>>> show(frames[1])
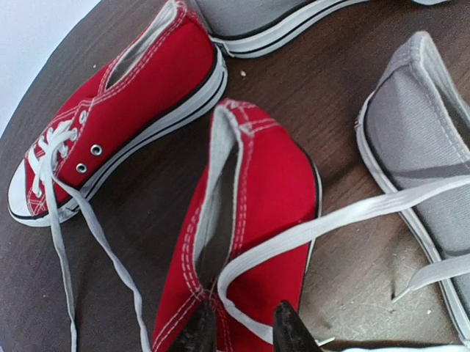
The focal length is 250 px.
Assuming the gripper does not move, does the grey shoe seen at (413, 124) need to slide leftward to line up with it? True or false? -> true
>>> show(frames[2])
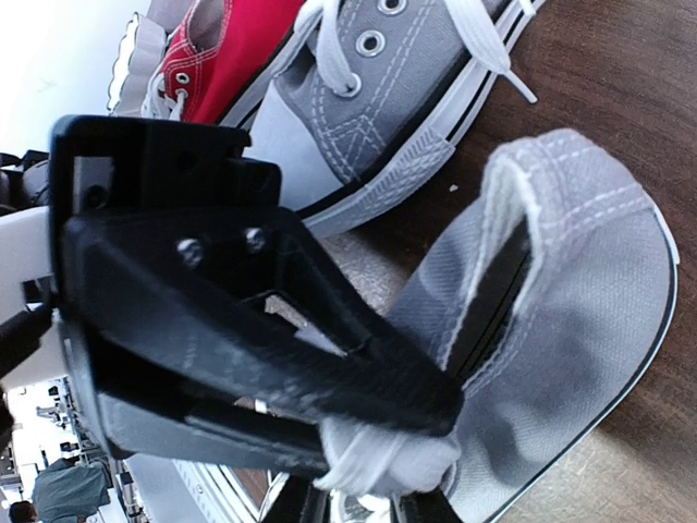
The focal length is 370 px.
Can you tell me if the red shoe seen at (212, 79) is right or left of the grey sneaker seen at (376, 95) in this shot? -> left
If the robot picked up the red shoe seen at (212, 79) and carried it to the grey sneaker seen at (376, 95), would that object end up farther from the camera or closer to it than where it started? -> closer
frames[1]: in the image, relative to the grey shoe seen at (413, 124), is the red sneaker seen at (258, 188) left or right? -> left
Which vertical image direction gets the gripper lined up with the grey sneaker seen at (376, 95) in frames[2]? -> up
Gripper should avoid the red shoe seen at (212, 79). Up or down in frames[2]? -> down
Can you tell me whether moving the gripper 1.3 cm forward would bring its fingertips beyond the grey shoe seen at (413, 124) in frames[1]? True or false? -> false
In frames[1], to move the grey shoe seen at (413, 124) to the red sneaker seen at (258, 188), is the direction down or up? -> down
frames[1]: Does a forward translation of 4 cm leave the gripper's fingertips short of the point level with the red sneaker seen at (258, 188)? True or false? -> false
